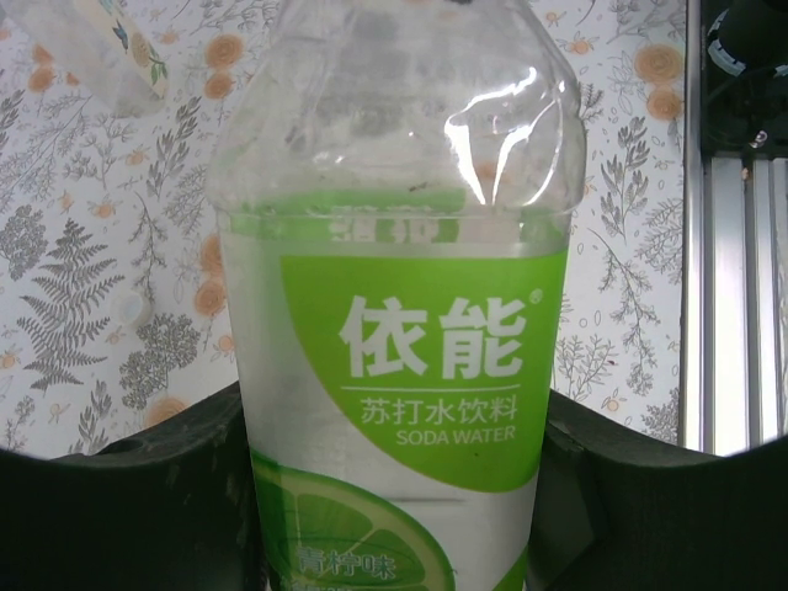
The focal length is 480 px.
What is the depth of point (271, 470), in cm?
7.8
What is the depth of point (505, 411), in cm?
7.0
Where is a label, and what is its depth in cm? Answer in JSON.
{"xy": [116, 21], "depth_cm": 39.8}
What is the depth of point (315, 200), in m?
0.062
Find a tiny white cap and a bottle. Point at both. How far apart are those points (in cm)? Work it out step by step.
Tiny white cap: pixel (132, 310), depth ≈ 41.6 cm
Bottle: pixel (398, 171), depth ≈ 6.1 cm
Difference across the image ≈ 22.6 cm
Depth difference = 41.6 - 6.1 = 35.5 cm
Distance = √(difference across the image² + depth difference²) = √(22.6² + 35.5²) = 42.1 cm
